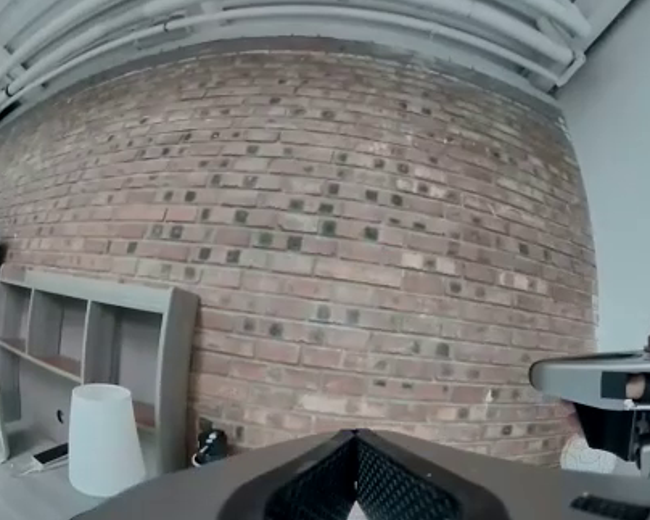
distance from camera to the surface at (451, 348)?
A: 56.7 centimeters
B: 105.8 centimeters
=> A
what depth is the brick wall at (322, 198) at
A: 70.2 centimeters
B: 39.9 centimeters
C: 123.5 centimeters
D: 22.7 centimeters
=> A
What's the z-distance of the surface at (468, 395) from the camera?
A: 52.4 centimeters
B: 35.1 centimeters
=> A
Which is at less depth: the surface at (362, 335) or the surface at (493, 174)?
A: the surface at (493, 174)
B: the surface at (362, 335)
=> B
